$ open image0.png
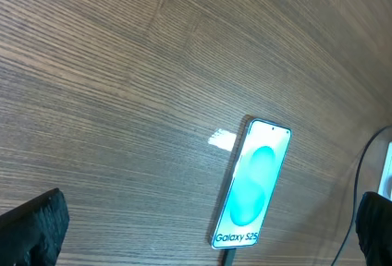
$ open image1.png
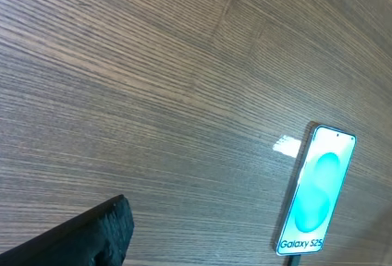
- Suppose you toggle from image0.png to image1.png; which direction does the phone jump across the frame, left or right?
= right
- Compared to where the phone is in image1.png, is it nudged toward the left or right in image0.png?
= left
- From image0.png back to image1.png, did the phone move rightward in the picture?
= yes
